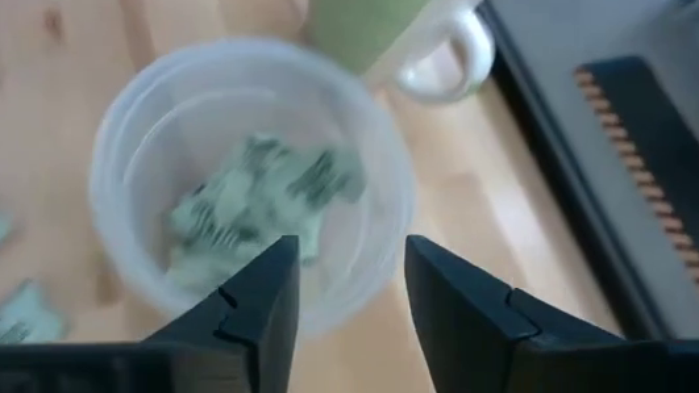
[request] The cup at (248, 176) is how far from the camera?
[A] 0.189 m
[B] 0.095 m
[reply] A
[request] What's the spatial distance between the cup at (248, 176) and the surface at (635, 147)?
[A] 3.265 m
[B] 1.130 m
[C] 1.921 m
[reply] C
[request] If you measured straight from the surface at (611, 242) to the surface at (25, 207) with a ruler, what would you get?
[A] 0.331 m
[B] 0.033 m
[C] 0.071 m
[D] 0.154 m
[reply] A
[request] Estimate depth: the surface at (25, 207).
[A] 0.184 m
[B] 0.090 m
[C] 0.129 m
[reply] A
[request] How far is the surface at (614, 34) located from the surface at (645, 74)?
[A] 0.090 m
[B] 0.224 m
[C] 0.057 m
[D] 0.142 m
[reply] B
